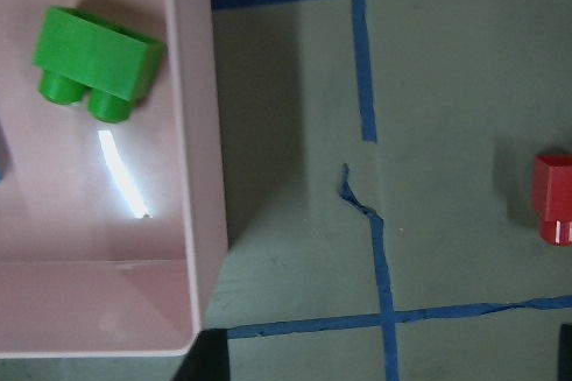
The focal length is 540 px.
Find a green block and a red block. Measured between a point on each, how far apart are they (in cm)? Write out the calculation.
Green block: at (85, 51), depth ≈ 31.2 cm
Red block: at (564, 182), depth ≈ 33.5 cm
Gap in the image plane ≈ 29.5 cm
Depth gap = 33.5 - 31.2 = 2.3 cm
Total distance = sqrt(gap in the image plane^2 + depth gap^2) = sqrt(29.5^2 + 2.3^2) = 29.6 cm
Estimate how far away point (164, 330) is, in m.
0.287
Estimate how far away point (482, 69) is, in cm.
35.0
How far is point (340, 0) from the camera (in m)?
0.340
